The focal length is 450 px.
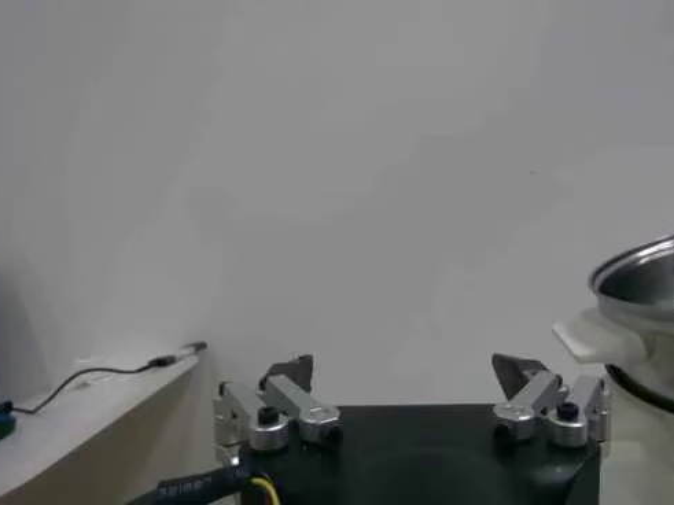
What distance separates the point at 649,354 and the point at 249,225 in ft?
1.770

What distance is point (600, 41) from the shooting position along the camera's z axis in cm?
58.1

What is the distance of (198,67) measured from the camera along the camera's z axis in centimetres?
67.9

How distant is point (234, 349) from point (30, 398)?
0.335m

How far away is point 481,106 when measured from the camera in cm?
61.4

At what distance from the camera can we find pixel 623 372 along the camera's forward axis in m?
0.319

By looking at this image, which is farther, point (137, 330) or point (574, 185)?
point (137, 330)

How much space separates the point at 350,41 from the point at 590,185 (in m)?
0.394

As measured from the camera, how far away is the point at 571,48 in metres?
0.588

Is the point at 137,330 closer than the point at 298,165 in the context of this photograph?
No

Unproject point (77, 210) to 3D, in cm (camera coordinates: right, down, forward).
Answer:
(-39.5, -6.4, 72.8)

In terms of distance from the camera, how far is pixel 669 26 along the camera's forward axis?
564 mm

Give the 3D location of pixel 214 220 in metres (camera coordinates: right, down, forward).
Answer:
(-0.180, -0.048, 0.694)

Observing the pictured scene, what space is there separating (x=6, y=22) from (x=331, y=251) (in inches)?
23.39

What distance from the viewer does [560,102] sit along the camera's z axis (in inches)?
23.44

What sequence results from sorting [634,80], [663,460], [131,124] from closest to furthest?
[663,460]
[634,80]
[131,124]

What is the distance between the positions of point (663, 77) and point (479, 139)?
25.9cm

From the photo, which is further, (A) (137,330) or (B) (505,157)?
(A) (137,330)

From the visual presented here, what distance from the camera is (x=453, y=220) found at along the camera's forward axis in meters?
0.635

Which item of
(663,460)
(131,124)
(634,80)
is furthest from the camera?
(131,124)

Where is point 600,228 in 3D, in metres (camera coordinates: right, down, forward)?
(0.372, -0.034, 0.601)

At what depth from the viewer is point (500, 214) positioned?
623 mm

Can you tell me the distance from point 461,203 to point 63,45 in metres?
0.634
